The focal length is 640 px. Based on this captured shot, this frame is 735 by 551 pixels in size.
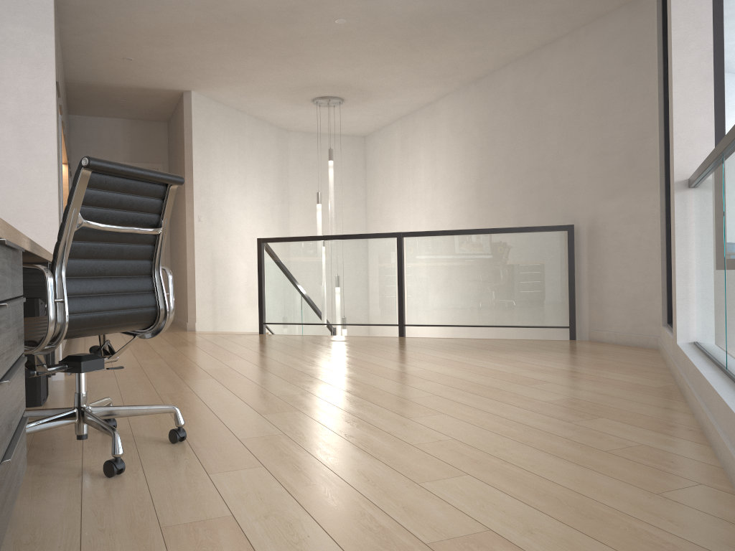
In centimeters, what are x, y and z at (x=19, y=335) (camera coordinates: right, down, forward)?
(-88, 15, 161)

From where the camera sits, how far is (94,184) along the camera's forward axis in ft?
6.59

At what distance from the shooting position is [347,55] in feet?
20.0

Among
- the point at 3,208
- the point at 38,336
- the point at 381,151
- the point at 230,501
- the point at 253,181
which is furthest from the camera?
the point at 381,151

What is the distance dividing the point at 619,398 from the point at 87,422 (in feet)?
7.60

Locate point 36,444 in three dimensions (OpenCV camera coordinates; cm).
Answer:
(-125, 64, 239)

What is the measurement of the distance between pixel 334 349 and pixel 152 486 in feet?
11.0

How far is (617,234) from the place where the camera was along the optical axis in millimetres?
5154

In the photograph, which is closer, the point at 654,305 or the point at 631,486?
the point at 631,486

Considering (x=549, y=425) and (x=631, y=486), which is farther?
(x=549, y=425)

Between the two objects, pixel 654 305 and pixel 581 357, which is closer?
pixel 581 357

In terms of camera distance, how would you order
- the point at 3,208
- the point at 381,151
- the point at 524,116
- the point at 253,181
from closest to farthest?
the point at 3,208
the point at 524,116
the point at 253,181
the point at 381,151

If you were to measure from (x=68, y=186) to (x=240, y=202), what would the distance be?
1.98 metres

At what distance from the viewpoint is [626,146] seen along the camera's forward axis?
199 inches

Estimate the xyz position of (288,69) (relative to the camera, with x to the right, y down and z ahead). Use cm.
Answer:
(-81, -209, 647)

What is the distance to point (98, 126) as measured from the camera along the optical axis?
8.22 meters

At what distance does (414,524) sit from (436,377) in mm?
2196

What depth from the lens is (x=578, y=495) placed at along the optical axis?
1.75m

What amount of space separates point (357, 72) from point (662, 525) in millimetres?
5795

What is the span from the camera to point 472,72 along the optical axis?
21.9ft

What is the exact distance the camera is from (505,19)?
528cm

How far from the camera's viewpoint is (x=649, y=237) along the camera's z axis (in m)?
4.86

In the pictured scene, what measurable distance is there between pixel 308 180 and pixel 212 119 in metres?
2.15
